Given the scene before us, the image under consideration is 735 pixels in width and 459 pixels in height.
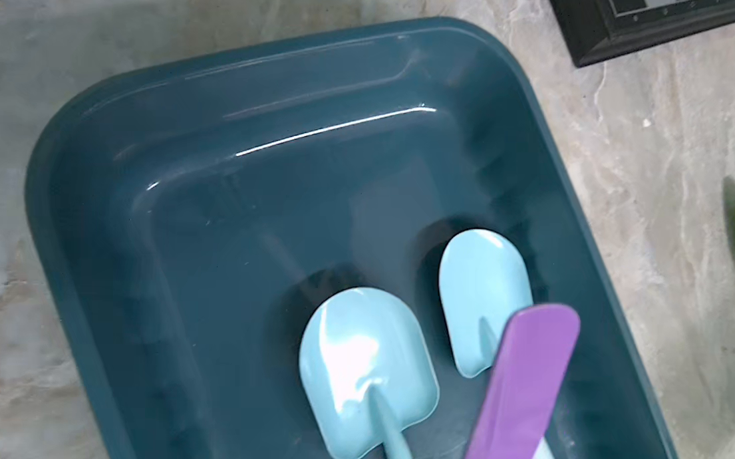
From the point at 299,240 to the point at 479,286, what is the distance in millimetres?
116

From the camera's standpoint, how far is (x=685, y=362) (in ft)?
1.074

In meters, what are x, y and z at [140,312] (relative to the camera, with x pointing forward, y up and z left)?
(0.252, -0.040, 0.112)

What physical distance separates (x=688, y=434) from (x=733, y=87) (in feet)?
1.092

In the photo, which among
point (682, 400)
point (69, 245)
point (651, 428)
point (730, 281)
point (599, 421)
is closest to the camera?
point (69, 245)

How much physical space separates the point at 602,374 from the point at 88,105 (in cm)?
29.9

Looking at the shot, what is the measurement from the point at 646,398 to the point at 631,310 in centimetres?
10.4

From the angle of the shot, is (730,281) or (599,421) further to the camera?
(730,281)

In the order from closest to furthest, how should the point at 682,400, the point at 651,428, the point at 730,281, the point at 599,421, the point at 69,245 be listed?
the point at 69,245
the point at 651,428
the point at 599,421
the point at 682,400
the point at 730,281

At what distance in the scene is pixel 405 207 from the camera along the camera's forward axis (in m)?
0.294

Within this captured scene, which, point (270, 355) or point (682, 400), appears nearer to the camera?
point (270, 355)

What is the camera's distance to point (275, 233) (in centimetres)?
27.4

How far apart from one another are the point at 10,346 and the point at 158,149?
110mm

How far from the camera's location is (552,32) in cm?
35.7

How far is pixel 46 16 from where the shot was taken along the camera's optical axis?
27.9 centimetres

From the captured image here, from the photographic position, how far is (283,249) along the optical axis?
0.273m

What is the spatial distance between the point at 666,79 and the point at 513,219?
23.8 centimetres

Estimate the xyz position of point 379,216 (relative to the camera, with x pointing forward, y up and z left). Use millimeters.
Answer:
(289, 7, -10)

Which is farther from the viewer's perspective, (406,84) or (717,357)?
(717,357)

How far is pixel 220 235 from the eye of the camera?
10.54 inches

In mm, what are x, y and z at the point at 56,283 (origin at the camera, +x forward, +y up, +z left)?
(193, -19, 114)

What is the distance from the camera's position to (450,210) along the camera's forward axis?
0.301 meters

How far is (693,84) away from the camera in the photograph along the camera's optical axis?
1.284ft
